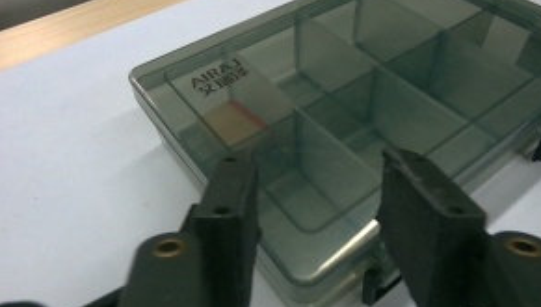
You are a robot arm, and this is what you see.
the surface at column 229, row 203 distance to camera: 7.7 cm.
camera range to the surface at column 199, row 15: 31.1 cm.
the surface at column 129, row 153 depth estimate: 22.1 cm.
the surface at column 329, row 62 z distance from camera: 22.3 cm.
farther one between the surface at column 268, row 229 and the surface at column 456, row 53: The surface at column 456, row 53.
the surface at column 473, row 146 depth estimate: 15.1 cm.
